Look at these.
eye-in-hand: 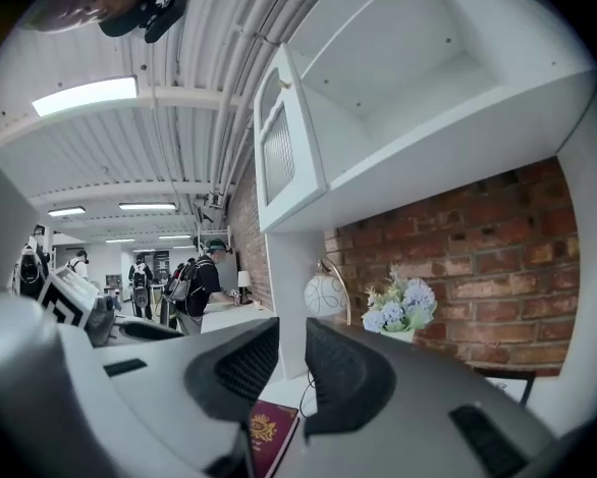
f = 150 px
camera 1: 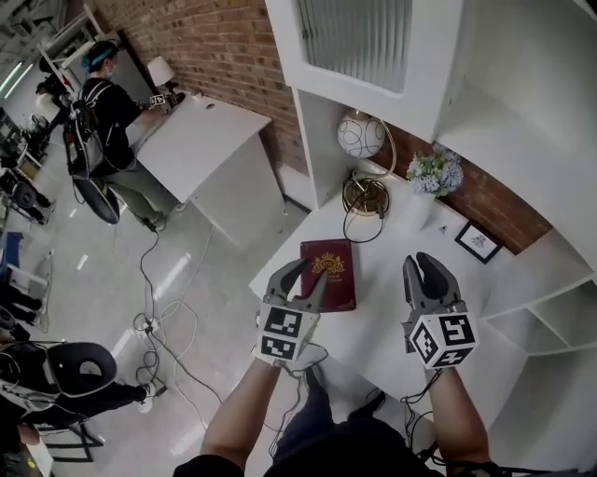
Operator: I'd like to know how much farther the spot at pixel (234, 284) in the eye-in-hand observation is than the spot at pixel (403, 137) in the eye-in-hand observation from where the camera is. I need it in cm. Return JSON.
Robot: {"value_cm": 220.3}
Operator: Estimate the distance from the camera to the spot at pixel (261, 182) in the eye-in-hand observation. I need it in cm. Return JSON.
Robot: {"value_cm": 45.9}
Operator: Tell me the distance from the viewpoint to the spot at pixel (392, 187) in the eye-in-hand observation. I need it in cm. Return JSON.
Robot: {"value_cm": 23.7}
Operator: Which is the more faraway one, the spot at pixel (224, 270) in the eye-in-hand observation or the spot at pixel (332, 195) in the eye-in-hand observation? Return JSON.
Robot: {"value": "spot at pixel (224, 270) in the eye-in-hand observation"}
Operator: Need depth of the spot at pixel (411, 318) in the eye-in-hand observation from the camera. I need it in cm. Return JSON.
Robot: {"value_cm": 23.5}
